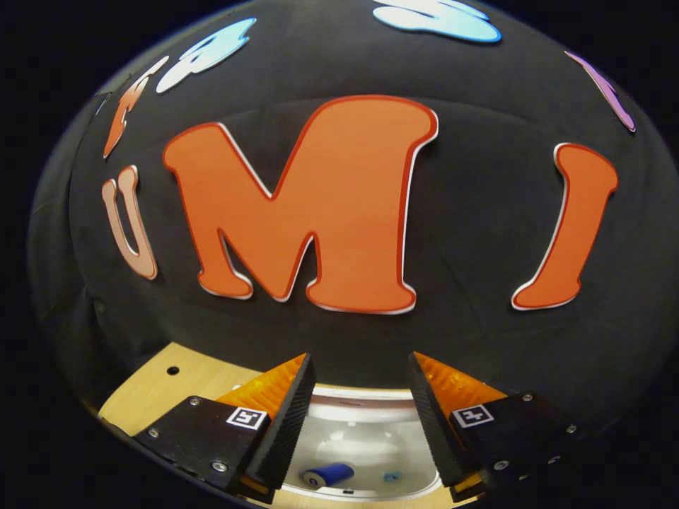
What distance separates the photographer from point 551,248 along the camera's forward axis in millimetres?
202

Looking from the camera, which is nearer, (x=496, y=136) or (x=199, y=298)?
(x=496, y=136)

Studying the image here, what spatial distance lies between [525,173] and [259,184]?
0.30 m

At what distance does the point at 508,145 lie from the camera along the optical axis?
0.16 meters

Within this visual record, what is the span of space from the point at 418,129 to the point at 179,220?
0.35 m

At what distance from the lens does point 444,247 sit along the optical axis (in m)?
0.24

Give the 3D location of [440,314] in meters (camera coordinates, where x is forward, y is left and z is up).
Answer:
(0.289, -0.143, -0.098)

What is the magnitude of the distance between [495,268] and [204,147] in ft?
1.35

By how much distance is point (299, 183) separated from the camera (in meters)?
0.23

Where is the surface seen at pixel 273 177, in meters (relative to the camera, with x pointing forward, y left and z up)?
(0.231, 0.075, 0.096)

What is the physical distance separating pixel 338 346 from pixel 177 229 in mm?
354

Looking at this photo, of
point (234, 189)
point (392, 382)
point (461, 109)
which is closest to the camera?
point (461, 109)

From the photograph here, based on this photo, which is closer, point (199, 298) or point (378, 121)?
point (378, 121)

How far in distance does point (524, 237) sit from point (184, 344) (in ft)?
2.99

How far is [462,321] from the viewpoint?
0.29 m

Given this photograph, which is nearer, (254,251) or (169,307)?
(254,251)

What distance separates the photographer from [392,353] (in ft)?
1.15

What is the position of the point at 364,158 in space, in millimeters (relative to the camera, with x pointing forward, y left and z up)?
(205, -23, 109)

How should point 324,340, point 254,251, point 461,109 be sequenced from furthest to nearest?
point 324,340 → point 254,251 → point 461,109

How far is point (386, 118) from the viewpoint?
0.593 feet

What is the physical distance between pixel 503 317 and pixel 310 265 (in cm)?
30.6

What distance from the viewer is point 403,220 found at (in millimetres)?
231

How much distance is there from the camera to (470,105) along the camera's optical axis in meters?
0.15
